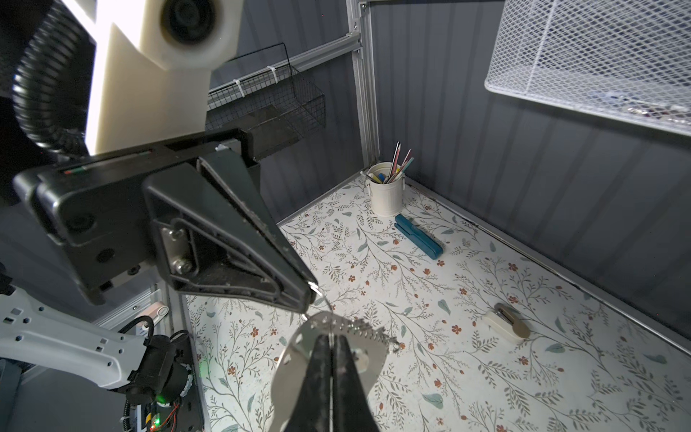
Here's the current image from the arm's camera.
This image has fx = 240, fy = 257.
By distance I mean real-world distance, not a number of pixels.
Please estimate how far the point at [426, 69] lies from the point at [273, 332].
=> ~67.9 cm
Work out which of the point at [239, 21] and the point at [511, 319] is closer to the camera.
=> The point at [239, 21]
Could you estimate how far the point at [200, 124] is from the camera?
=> ~13.5 cm
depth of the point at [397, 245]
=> ~63.3 cm
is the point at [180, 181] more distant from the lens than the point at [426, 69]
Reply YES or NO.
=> NO
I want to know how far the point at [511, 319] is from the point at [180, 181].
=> ~56.0 cm
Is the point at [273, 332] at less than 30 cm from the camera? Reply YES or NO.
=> NO
